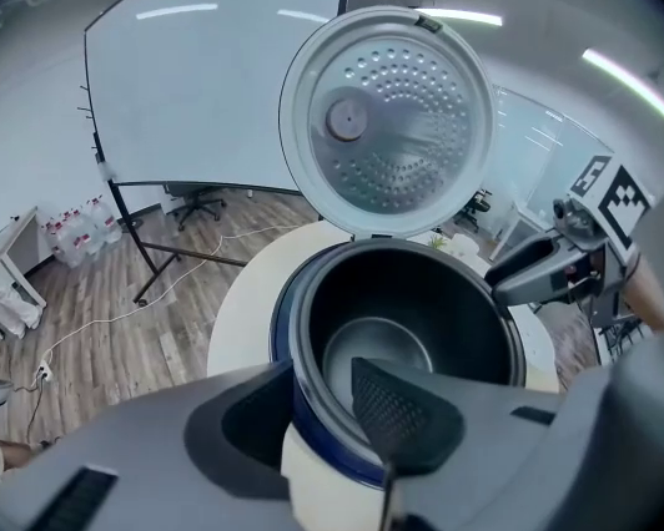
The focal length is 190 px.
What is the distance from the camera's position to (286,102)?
0.141m

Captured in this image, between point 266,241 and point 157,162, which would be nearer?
point 157,162

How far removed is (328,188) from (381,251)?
95mm

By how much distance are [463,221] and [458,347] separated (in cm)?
366.8

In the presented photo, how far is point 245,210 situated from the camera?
206.6cm

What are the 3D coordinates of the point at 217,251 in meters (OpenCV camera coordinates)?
(-1.018, -0.132, 1.511)

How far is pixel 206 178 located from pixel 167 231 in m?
1.616

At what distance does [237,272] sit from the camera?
139.5cm

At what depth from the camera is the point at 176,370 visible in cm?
78.4

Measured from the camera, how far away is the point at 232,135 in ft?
1.660

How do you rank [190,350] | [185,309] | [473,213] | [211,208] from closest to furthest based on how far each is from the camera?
[190,350], [185,309], [211,208], [473,213]

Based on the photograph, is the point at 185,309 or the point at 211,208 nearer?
the point at 185,309

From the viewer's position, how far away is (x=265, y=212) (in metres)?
2.077

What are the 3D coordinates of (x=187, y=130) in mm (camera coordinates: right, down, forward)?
(-507, -494, 481)

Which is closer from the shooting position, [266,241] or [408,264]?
[408,264]

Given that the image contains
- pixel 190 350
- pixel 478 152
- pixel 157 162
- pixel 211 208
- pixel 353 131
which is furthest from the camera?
pixel 211 208

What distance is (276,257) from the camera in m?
0.519

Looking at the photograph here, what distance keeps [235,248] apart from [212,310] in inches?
25.74

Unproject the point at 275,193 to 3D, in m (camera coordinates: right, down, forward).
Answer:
(-0.790, -1.018, 2.486)

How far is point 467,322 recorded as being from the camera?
0.163 m

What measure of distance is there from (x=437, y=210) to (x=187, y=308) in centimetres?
146.5

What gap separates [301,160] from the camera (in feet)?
0.601

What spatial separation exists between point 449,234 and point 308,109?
2.867 metres
